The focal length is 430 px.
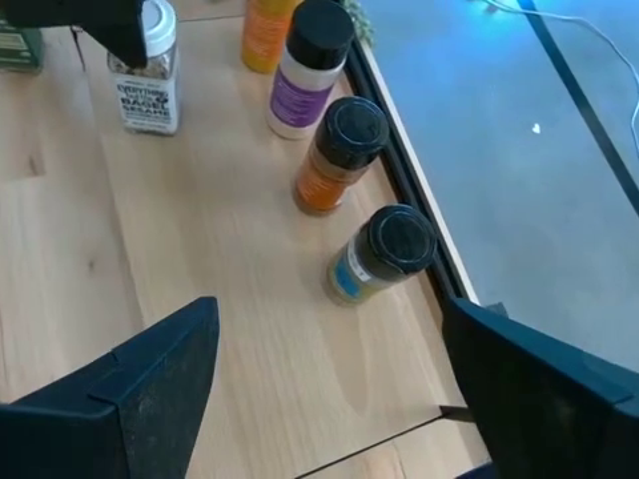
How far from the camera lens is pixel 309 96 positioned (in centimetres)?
33.1

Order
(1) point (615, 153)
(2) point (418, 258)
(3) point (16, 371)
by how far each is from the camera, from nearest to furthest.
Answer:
(2) point (418, 258), (3) point (16, 371), (1) point (615, 153)

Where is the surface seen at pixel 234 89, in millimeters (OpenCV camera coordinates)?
(-77, -136, 388)

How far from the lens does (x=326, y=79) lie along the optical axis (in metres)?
0.315

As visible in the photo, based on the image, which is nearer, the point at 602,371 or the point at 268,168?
the point at 602,371

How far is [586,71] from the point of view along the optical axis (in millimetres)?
1841

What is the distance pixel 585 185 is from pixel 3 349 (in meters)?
1.793

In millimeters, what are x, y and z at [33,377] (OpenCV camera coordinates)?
(-216, 104, 309)

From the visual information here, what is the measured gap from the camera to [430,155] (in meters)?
1.484

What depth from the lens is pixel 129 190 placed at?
1.090 ft

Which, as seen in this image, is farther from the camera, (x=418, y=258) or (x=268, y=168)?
(x=268, y=168)

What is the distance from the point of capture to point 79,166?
37.1 cm

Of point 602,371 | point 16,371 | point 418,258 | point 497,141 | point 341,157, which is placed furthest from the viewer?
point 497,141

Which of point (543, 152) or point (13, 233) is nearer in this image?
point (13, 233)

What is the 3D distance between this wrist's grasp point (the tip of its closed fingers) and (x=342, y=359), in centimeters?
23.5

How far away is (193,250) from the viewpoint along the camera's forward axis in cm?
33.0

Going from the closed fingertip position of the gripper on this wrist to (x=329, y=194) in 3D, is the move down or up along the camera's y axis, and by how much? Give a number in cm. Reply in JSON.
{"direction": "up", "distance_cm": 5.3}

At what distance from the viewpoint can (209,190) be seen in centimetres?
35.0

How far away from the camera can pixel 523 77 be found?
1.733m

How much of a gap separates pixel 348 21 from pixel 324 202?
0.423ft

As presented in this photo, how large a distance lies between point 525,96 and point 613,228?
578mm

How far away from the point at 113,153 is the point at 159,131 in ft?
0.133

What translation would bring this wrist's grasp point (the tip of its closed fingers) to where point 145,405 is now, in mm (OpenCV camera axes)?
(-30, 6, -45)

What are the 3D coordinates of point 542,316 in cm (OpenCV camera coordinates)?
(68.6, 23.7, 137.4)

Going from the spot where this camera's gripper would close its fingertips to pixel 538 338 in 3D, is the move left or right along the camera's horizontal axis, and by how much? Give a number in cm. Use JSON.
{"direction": "right", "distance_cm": 3.7}

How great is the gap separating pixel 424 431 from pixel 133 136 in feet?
1.147

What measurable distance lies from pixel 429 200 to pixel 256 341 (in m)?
0.225
